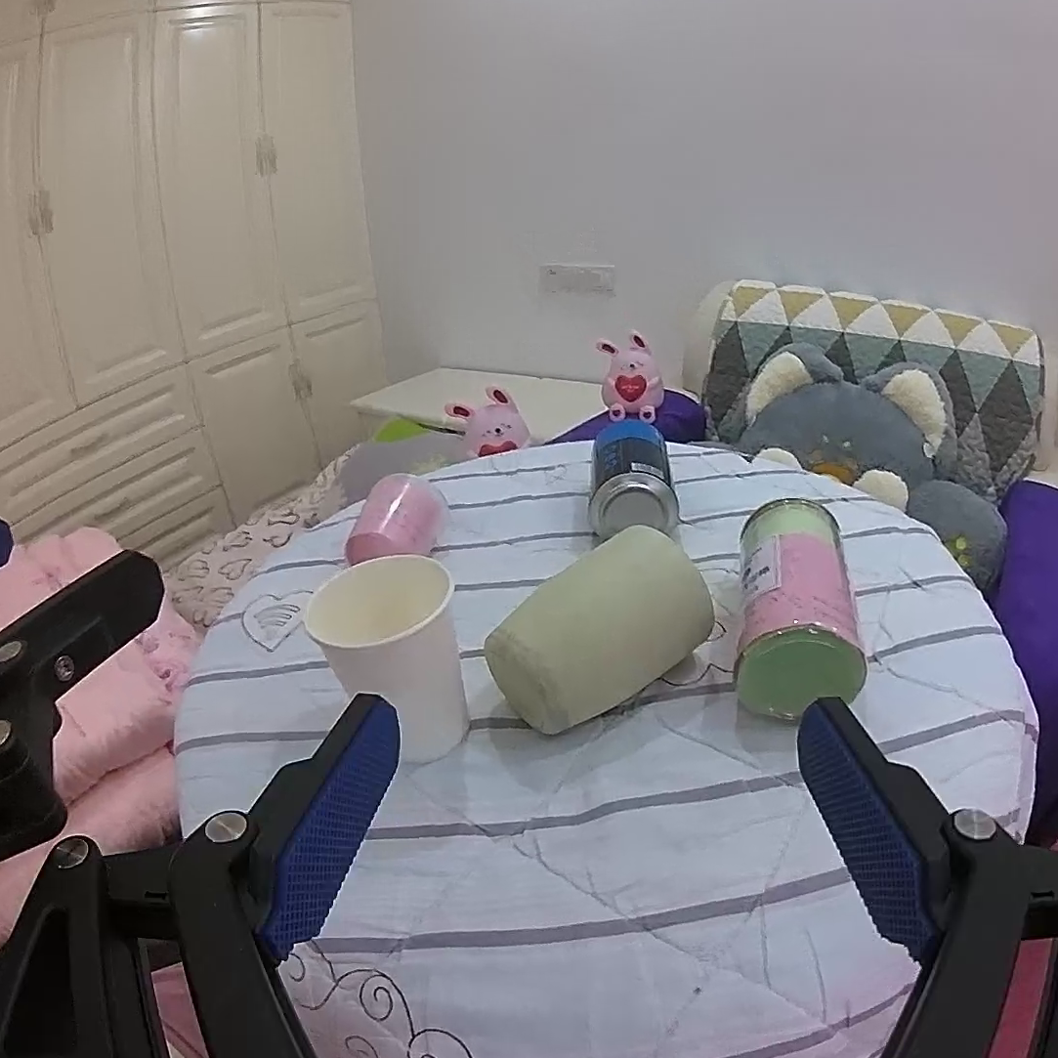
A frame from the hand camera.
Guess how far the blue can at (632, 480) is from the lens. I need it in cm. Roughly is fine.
From where the picture was taken, the blue can at (632, 480) is about 42 cm away.
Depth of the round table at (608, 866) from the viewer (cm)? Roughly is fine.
In camera coordinates, the round table at (608, 866) has a depth of 23 cm.
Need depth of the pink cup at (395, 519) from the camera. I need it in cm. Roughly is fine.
From the lens, the pink cup at (395, 519) is about 40 cm away.
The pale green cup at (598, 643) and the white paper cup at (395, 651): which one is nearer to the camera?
Between the white paper cup at (395, 651) and the pale green cup at (598, 643), the nearer to the camera turns out to be the white paper cup.
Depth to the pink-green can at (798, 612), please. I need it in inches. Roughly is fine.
Relative to the camera, the pink-green can at (798, 612) sits at a depth of 11 in.
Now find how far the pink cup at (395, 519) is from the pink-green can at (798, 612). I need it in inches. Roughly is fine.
The pink cup at (395, 519) lies at a distance from the pink-green can at (798, 612) of about 11 in.
